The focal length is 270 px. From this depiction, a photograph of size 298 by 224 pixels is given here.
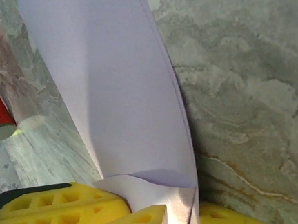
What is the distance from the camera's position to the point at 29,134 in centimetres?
32.6

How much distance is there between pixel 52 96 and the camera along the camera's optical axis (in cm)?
19.2

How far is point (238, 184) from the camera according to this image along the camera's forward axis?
0.241ft

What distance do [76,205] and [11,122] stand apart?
0.271m

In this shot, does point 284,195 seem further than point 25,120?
No

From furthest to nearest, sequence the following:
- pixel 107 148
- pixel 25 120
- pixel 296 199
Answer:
1. pixel 25 120
2. pixel 107 148
3. pixel 296 199

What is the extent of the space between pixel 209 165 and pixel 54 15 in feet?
0.342

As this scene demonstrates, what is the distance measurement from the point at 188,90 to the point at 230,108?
1.5 cm

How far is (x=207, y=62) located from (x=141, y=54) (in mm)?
28

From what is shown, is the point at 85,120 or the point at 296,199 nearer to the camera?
the point at 296,199

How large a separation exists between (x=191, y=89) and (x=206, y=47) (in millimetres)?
14

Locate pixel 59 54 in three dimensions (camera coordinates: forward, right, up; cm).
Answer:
(14.9, -4.7, 3.0)

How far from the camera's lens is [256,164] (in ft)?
0.214

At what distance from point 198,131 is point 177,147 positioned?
0.014 meters

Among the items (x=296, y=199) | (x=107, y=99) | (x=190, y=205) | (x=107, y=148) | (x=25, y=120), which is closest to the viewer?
(x=296, y=199)

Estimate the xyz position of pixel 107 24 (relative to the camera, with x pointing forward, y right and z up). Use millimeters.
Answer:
(99, -15, 31)

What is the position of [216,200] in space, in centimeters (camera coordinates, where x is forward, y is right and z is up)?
(8.4, 2.2, -2.8)

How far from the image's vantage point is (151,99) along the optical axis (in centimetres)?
9.3

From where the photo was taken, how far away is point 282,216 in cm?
6.4

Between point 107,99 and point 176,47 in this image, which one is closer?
point 176,47

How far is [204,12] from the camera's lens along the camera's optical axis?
63 mm

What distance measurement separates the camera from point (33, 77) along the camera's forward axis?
21.4 cm

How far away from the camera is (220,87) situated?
67 millimetres
